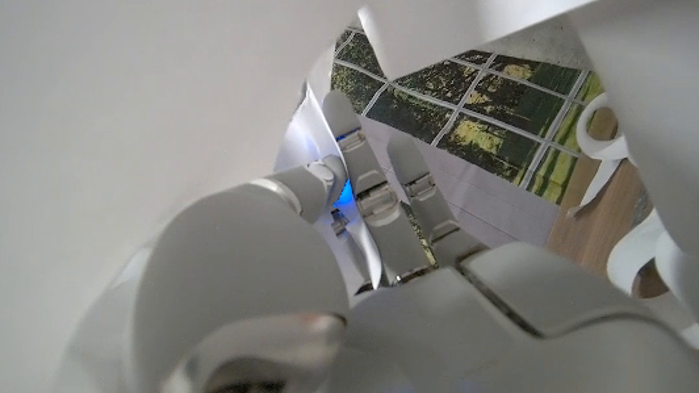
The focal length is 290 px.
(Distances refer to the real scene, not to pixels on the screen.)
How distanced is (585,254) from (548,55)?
1.890 feet

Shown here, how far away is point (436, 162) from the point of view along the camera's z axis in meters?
0.69

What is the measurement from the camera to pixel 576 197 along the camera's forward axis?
0.54 metres

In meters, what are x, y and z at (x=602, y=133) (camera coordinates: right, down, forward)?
(0.386, -0.087, 0.490)

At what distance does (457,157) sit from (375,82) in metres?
0.31

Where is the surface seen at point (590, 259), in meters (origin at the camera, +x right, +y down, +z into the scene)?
(0.290, 0.072, 0.376)

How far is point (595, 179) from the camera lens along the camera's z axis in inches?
18.51

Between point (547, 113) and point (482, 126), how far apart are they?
13.8cm

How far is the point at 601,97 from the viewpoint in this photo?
1.495 feet

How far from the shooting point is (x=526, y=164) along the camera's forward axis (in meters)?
0.67

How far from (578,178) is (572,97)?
24.2 cm

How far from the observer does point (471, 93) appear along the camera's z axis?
2.537 feet

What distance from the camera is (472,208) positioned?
0.63 m

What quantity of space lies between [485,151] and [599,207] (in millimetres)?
291

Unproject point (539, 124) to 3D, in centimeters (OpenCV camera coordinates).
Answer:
(42.4, -14.7, 70.7)

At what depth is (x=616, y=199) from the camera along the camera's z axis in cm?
38.9

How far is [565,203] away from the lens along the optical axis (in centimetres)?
58.0

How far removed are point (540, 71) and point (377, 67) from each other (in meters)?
0.40
